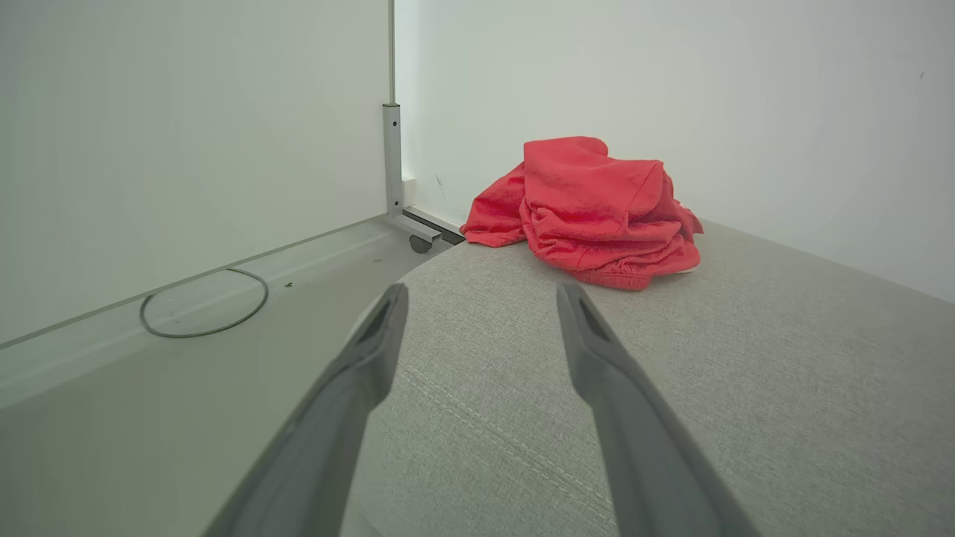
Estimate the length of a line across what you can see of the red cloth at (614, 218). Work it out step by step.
True size ≈ 22.6 cm
Edges: (499, 178), (695, 247)
Size in pixels = √((695 − 499)² + (247 − 178)²) = 208 px
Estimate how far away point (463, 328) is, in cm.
30.6
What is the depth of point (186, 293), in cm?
78.9
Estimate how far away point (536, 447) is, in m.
0.234
